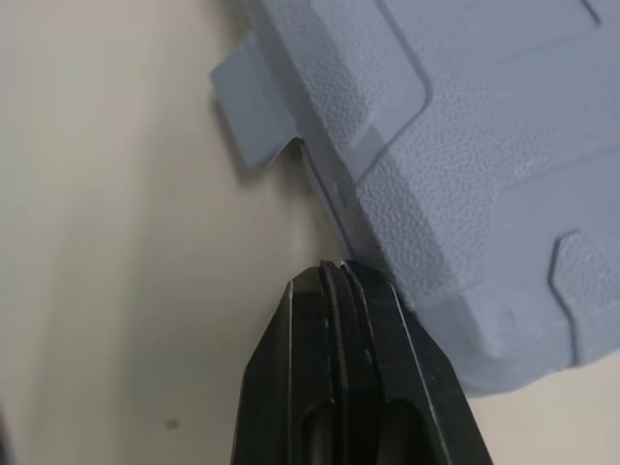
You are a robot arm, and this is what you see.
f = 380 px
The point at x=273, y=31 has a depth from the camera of 101 mm.
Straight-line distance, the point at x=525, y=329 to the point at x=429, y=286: 20 mm.
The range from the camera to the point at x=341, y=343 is 63 mm.
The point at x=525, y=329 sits 71 mm from the camera.
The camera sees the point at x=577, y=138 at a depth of 82 mm.
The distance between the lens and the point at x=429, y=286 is 72 mm.
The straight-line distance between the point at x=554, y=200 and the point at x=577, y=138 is 16 mm.
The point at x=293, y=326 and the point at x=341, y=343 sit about 9 mm from each other.
